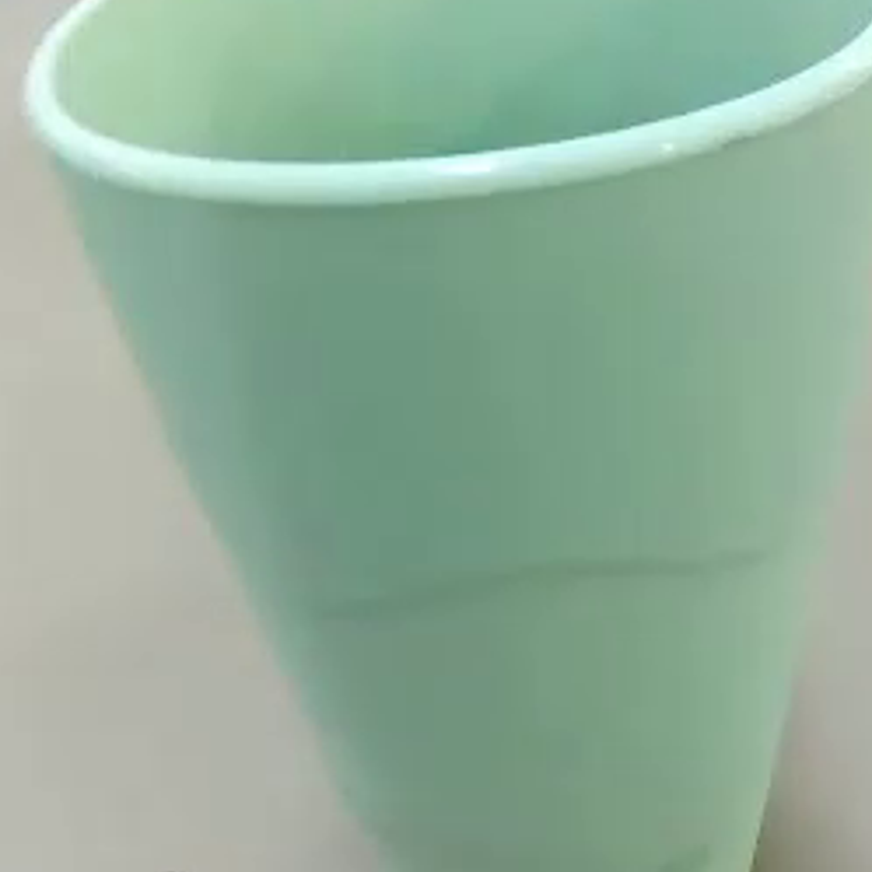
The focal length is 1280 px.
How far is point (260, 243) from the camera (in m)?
0.092
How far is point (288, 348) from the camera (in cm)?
9.9
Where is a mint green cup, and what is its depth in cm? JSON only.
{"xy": [534, 544], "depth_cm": 11.6}
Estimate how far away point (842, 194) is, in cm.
10.4
